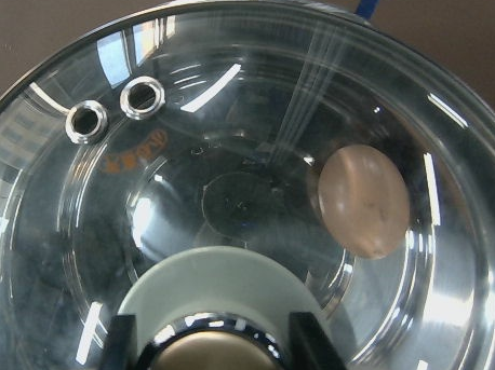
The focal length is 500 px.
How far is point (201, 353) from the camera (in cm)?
12.9
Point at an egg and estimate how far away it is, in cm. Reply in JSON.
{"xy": [362, 191], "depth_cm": 23.4}
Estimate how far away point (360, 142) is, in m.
0.242
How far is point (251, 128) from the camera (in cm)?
25.6
